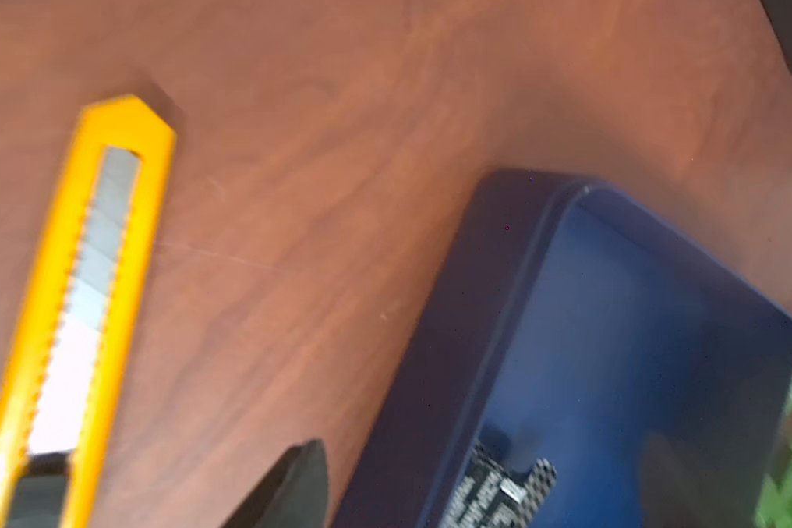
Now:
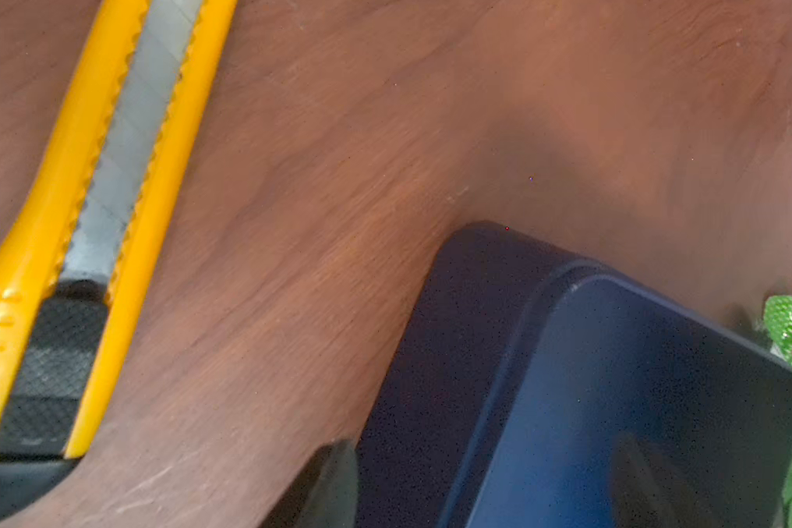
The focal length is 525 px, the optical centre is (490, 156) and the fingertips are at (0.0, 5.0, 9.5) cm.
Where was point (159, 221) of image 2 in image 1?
[109, 395]
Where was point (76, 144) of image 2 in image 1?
[33, 348]
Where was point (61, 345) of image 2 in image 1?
[34, 513]
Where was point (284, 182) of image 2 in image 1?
[223, 334]
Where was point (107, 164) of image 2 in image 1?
[59, 359]
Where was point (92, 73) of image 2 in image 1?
[41, 289]
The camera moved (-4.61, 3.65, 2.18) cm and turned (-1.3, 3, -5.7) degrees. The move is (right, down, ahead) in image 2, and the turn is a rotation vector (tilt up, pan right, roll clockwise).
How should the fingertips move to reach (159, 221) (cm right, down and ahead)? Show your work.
Same point in image 1: (109, 395)
Lens distortion: small, but non-square pixels can throw off triangulation
Depth ≈ 13.0 cm
Right of the camera = (x - centre x) × depth / focal length = (159 - 490) × 13.0 / 525 = -8.2 cm
Down from the camera = (y - centre y) × depth / focal length = (221 - 156) × 13.0 / 525 = 1.6 cm
From the fingertips = (right, down, depth) - fingertips = (-8.2, 1.6, 13.0) - (0.0, 5.0, 9.5) = (-8.2, -3.4, 3.5) cm
Between the fingers? no
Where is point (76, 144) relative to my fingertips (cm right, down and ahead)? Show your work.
Same point in image 1: (33, 348)
Lens distortion: small, but non-square pixels can throw off triangulation
Depth ≈ 11.8 cm
Right of the camera = (x - centre x) × depth / focal length = (76 - 490) × 11.8 / 525 = -9.3 cm
Down from the camera = (y - centre y) × depth / focal length = (144 - 156) × 11.8 / 525 = -0.3 cm
From the fingertips = (right, down, depth) - fingertips = (-9.3, -0.3, 11.8) - (0.0, 5.0, 9.5) = (-9.3, -5.3, 2.3) cm
Between the fingers? no
